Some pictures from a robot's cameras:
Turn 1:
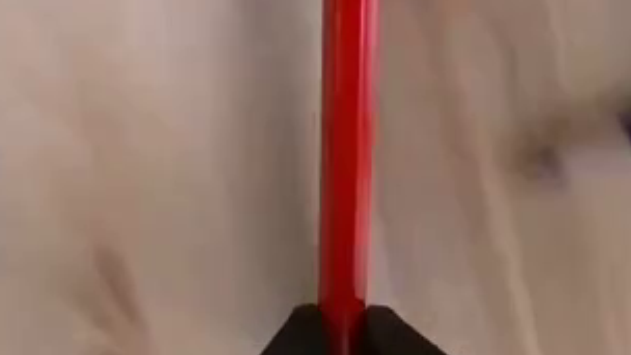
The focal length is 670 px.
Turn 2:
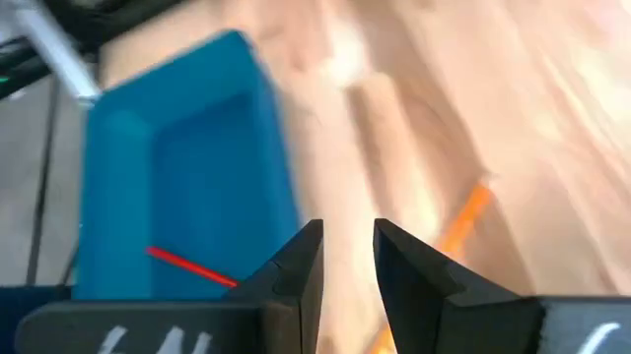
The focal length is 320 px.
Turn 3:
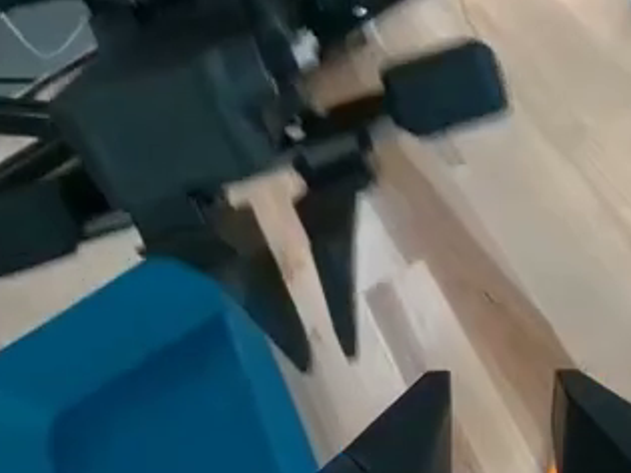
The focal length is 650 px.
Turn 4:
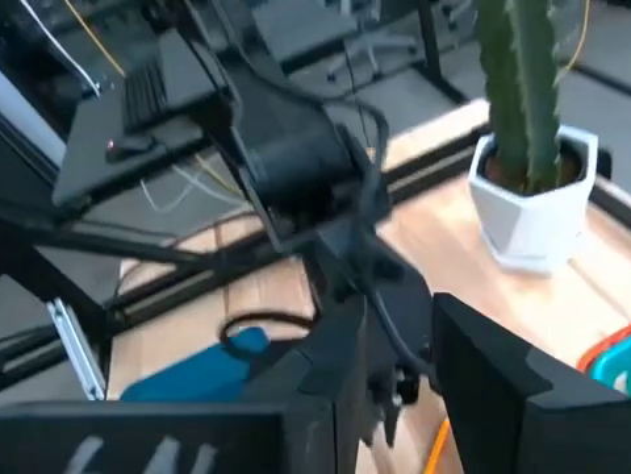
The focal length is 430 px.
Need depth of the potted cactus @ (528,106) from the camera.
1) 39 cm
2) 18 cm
1
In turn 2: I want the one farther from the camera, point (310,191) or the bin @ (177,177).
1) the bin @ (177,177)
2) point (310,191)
1
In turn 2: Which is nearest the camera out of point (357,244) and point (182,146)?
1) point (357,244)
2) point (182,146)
1
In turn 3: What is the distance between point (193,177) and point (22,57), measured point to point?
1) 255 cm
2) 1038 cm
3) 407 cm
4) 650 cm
1
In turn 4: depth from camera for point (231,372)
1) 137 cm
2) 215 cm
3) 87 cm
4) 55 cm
4
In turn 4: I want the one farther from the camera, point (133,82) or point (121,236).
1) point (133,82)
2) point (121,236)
1
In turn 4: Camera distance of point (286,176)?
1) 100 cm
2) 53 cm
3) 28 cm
3
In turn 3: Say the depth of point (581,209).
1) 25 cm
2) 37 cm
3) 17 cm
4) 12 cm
2
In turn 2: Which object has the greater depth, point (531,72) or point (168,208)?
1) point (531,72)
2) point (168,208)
2
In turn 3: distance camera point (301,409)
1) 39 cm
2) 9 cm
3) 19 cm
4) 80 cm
1
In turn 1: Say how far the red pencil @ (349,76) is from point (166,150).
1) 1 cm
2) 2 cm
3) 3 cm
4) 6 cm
3
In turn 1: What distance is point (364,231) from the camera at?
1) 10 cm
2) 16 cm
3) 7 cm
1
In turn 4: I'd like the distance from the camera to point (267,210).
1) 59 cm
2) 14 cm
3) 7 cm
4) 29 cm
4
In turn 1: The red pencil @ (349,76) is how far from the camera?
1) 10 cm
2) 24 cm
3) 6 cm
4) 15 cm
1
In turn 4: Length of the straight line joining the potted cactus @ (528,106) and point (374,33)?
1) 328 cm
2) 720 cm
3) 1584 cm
1
